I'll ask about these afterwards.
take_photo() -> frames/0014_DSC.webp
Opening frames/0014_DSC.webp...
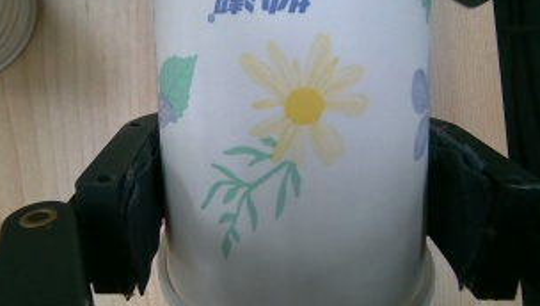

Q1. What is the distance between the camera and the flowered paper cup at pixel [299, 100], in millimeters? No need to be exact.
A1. 56

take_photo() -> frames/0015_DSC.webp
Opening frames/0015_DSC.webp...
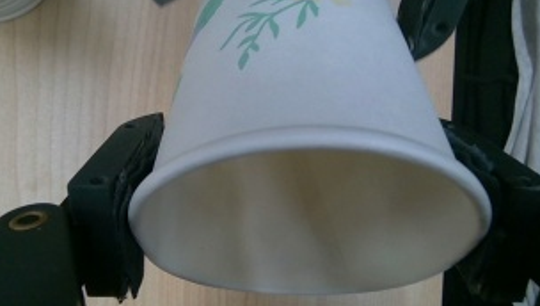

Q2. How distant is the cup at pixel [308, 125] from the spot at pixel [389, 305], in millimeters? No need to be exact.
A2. 214

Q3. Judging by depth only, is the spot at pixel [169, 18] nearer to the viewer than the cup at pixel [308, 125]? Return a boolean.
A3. false

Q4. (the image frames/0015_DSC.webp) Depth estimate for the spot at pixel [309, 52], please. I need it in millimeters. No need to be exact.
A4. 62

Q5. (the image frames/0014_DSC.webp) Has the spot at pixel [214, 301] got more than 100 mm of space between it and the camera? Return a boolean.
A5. false

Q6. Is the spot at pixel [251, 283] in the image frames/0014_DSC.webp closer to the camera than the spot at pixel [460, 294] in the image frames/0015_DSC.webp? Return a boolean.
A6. true

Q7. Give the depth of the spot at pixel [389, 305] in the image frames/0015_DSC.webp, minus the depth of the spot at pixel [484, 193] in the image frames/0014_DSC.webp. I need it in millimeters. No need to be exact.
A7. 164

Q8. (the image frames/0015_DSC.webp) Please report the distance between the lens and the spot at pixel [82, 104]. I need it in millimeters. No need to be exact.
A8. 193

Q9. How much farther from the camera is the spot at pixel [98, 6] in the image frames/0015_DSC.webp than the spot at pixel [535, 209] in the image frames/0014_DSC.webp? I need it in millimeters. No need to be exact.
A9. 128

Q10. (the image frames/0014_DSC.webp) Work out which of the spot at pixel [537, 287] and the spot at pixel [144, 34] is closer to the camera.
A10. spot at pixel [537, 287]

